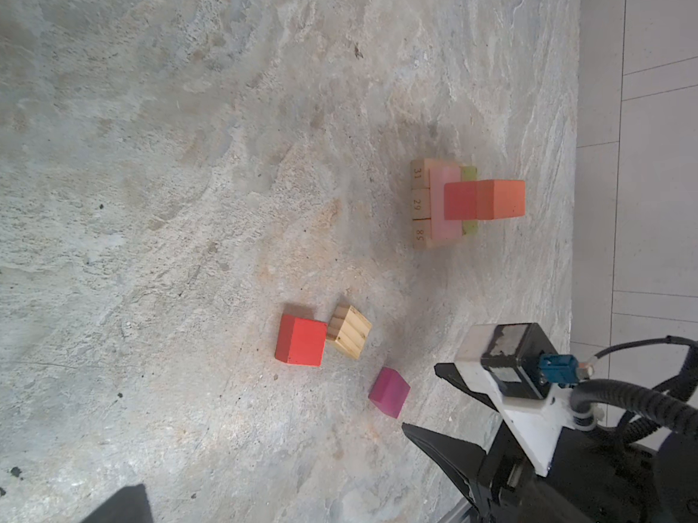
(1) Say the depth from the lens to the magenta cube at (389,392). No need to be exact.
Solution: 35 centimetres
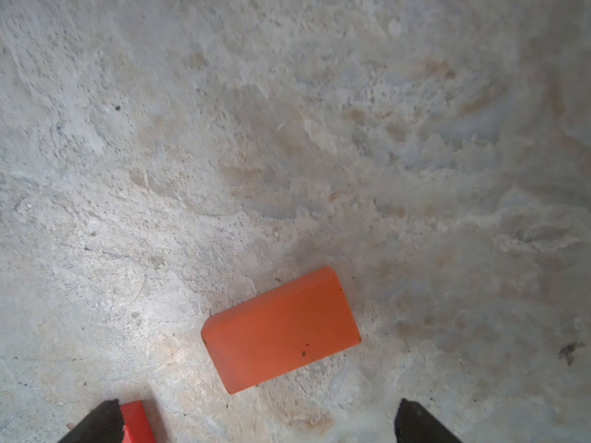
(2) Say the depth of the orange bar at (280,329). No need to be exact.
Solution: 12 centimetres
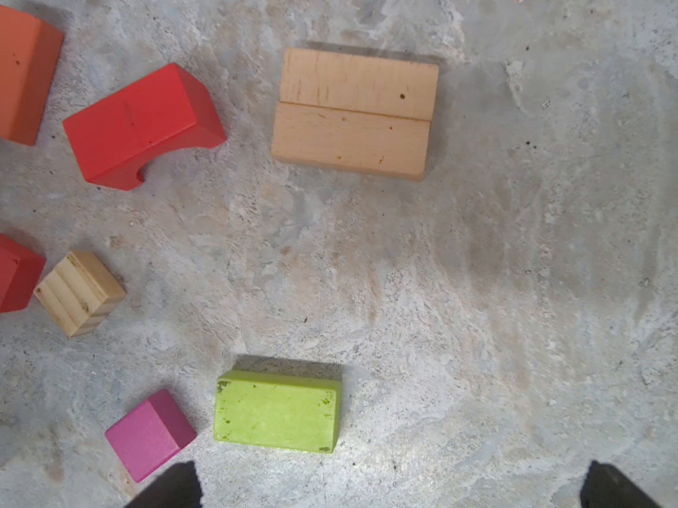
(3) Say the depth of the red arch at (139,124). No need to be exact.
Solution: 20 centimetres
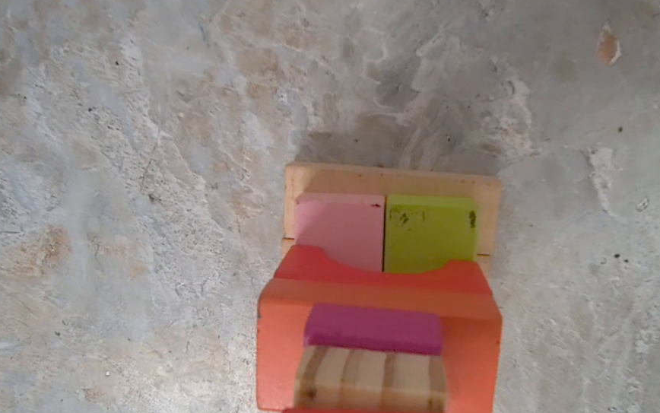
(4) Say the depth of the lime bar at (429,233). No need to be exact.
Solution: 16 centimetres
